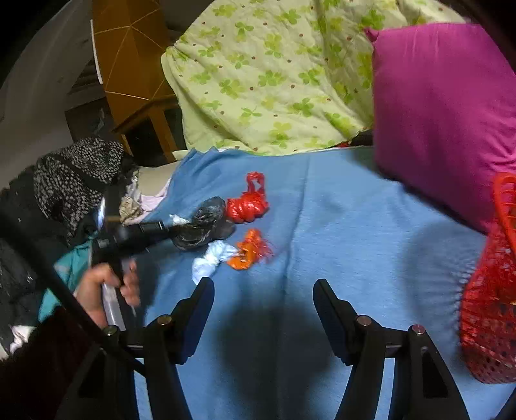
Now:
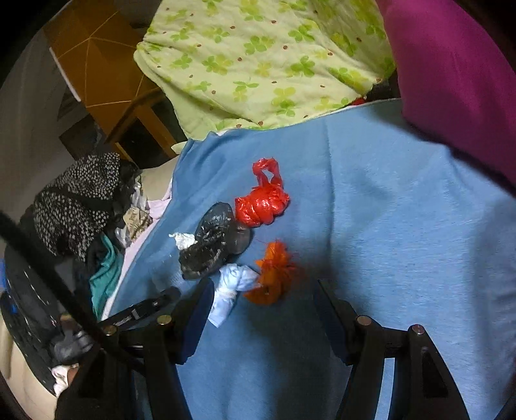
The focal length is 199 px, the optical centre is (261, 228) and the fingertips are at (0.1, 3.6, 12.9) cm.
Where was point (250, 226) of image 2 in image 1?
[235, 222]
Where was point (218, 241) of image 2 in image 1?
[210, 224]
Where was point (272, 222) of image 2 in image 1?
[252, 220]
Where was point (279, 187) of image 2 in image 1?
[263, 196]
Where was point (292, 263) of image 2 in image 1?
[263, 245]
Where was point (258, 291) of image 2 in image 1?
[237, 258]
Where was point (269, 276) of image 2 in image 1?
[246, 252]
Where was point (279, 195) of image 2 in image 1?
[261, 201]
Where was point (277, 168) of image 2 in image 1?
[263, 182]
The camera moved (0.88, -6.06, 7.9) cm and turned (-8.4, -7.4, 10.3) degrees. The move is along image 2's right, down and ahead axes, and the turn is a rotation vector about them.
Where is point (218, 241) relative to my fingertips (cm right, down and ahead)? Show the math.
Same point in image 1: (210, 224)
Lens distortion: small
Corrected for the turn = (210, 224) rotated by (8.4, 7.4, -10.3) degrees = (234, 202)
Disparity in y = 202 - 241 = -39 px
Pixels from centre = 202 - 228 = -26 px
Depth = (focal length * move down - pixels from centre * move ahead) / disparity = (199 * (-6.06) - (-26) * 7.9) / (-39) = (-1205.94 - (-205.4)) / (-39) = -1000.54 / (-39) = 25.7 cm
Right of the camera = (x - centre x) * depth / focal length = (218 - 261) * 25.7 / 199 = -5.6 cm
Down from the camera = (y - centre y) * depth / focal length = (241 - 228) * 25.7 / 199 = 1.7 cm
Offset = (right, down, depth) - fingertips = (-5.6, 1.7, 25.7) - (0.1, 3.6, 12.9) = (-5.7, -1.9, 12.8) cm
Between the fingers? no
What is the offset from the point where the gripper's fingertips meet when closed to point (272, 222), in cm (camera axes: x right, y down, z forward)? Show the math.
Same point in image 1: (252, 220)
Lens distortion: small
Corrected for the turn = (252, 220) rotated by (8.4, 7.4, -10.3) degrees = (274, 190)
Disparity in y = 190 - 222 = -32 px
Pixels from centre = 190 - 228 = -38 px
Depth = (focal length * move down - pixels from centre * move ahead) / disparity = (199 * (-6.06) - (-38) * 7.9) / (-32) = (-1205.94 - (-300.2)) / (-32) = -905.74 / (-32) = 28.3 cm
Right of the camera = (x - centre x) * depth / focal length = (272 - 261) * 28.3 / 199 = 1.6 cm
Down from the camera = (y - centre y) * depth / focal length = (222 - 228) * 28.3 / 199 = -0.9 cm
Offset = (right, down, depth) - fingertips = (1.6, -0.9, 28.3) - (0.1, 3.6, 12.9) = (1.5, -4.5, 15.4) cm
Between the fingers? no
